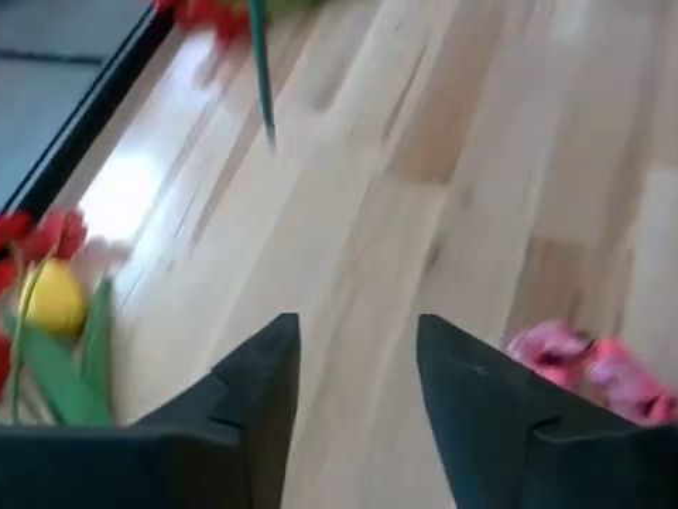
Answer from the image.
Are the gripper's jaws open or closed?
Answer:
The gripper is open, with a gap between its jaws.
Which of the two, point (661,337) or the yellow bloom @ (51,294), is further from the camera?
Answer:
the yellow bloom @ (51,294)
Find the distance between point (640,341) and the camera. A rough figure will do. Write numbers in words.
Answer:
nineteen centimetres
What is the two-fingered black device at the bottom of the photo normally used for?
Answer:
It is used for grasping and holding objects.
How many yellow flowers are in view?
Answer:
Just one.
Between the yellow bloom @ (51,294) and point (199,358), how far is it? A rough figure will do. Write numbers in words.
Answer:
nine centimetres
